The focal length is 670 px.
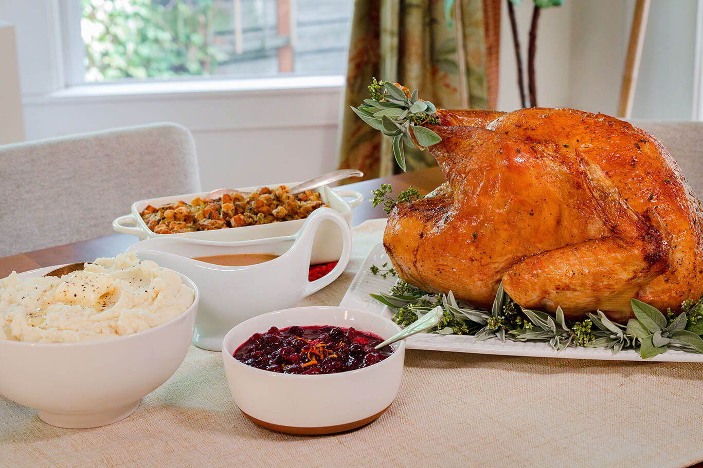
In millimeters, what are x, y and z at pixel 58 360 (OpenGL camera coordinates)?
(-308, -133, -707)

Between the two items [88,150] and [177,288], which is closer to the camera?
[177,288]

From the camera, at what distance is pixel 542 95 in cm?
378

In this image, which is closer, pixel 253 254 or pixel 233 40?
pixel 253 254

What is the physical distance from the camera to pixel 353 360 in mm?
778

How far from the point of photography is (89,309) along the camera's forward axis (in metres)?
0.75

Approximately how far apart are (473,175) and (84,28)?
2.90m

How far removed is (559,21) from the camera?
3677 millimetres

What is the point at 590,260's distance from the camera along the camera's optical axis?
3.09ft

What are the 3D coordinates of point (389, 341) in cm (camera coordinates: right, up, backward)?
(5, -13, -80)

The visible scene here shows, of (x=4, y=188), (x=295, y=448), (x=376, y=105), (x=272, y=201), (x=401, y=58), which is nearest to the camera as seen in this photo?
(x=295, y=448)

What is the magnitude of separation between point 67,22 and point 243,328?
2.92 metres

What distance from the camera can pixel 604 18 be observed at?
347 centimetres

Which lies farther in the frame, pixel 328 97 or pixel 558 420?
pixel 328 97

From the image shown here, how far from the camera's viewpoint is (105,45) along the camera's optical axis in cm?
335

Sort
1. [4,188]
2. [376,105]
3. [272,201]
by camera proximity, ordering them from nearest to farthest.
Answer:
[376,105] → [272,201] → [4,188]

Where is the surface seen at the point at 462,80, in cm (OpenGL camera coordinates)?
(53, 74, -320)

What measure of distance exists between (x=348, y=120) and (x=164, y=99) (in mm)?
896

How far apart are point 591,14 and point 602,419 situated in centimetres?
324

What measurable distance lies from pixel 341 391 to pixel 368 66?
261 centimetres

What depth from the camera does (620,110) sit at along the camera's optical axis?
10.6 ft

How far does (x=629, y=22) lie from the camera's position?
10.8 feet

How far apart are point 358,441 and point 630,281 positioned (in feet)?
1.52
